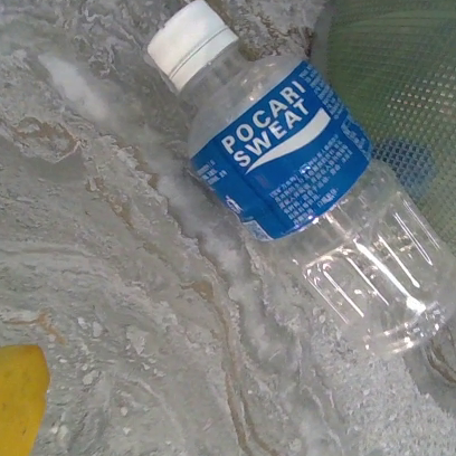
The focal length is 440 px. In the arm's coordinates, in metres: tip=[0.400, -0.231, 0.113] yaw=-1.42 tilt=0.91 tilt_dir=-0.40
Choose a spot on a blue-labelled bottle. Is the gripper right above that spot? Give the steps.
Blue-labelled bottle: pixel (281, 151)
Spot straight below the gripper: (130, 351)
Gap right in the image ≈ 0.028 m
Gap up in the image ≈ 0.067 m
Image right, in the arm's axes = (cos(yaw), sin(yaw)) = (cos(-1.42), sin(-1.42)) = (0.150, -0.989)
Image up, in the arm's axes = (-sin(yaw), cos(yaw)) = (0.989, 0.150)
Move = gap right · image right + gap up · image up = 0.028 · (0.150, -0.989) + 0.067 · (0.989, 0.150) = (0.070, -0.018) m
Target = tip + move = (0.400, -0.231) + (0.070, -0.018) = (0.470, -0.249) m
Distance to move = √(0.070² + (-0.018)²) = 0.072 m
Lined up (within 0.02 m)? 0.072 ≥ 0.02, so no
